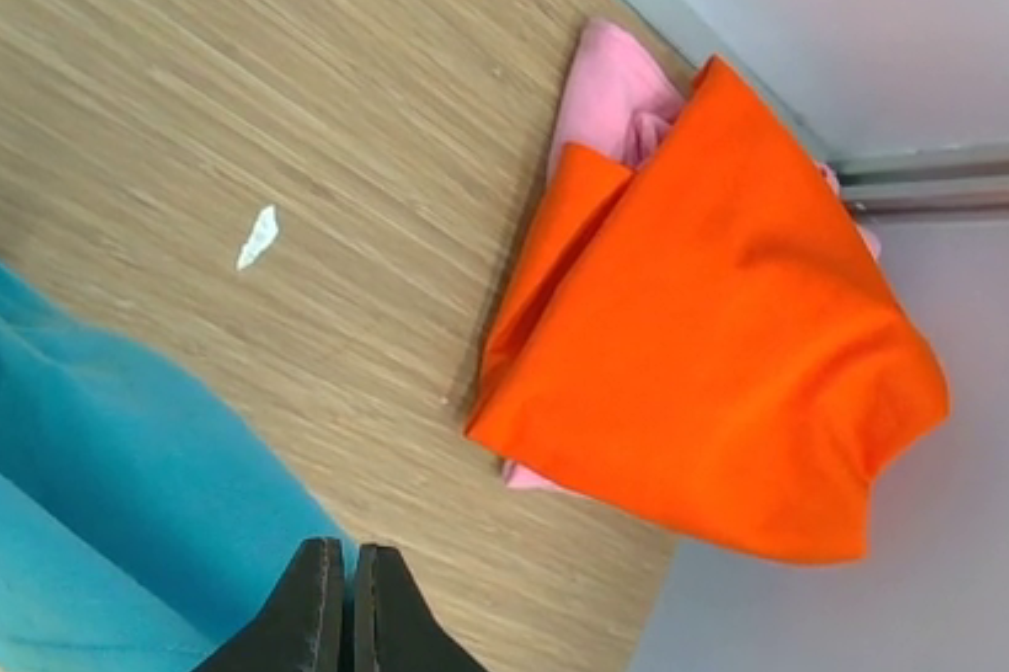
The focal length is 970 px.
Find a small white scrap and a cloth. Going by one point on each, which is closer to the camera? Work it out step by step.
Small white scrap: pixel (262, 232), depth ≈ 39.3 cm
Cloth: pixel (705, 360), depth ≈ 43.6 cm
Depths: 39.3 < 43.6
Closer: small white scrap
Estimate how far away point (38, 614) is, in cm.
20.4
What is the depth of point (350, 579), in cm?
12.3
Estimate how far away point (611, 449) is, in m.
0.44
